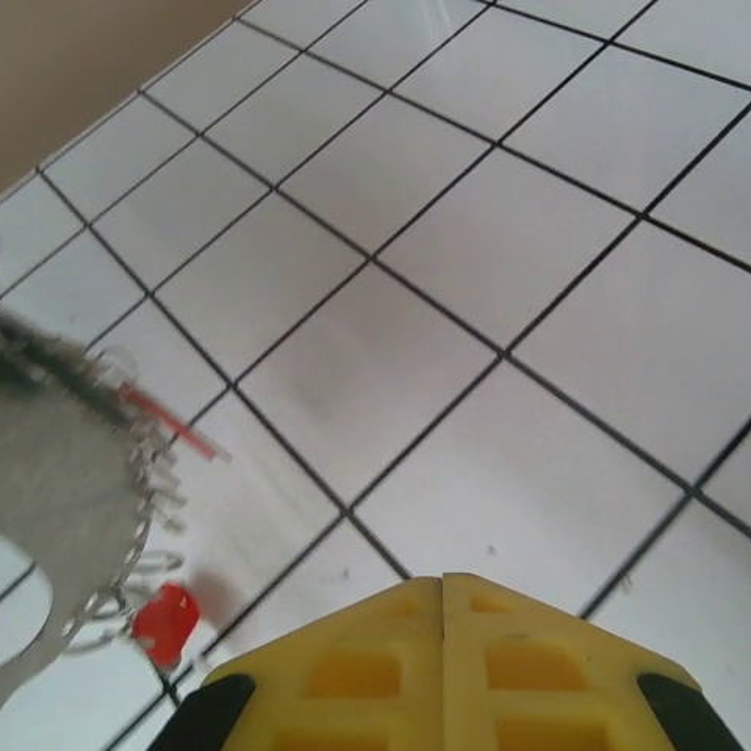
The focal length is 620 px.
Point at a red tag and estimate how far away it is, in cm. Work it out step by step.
Pixel: (165, 625)
Endpoints: (146, 605), (186, 640)
Apparent span = sqrt((186 - 146)^2 + (640 - 605)^2) = 53 px
Physical span ≈ 2.2 cm
Distance from the camera = focal length * physical span / apparent span = 620 * 2.2 / 53 = 25.7 cm
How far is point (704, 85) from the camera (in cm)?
33.4
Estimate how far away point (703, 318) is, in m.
0.268
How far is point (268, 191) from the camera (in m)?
0.389
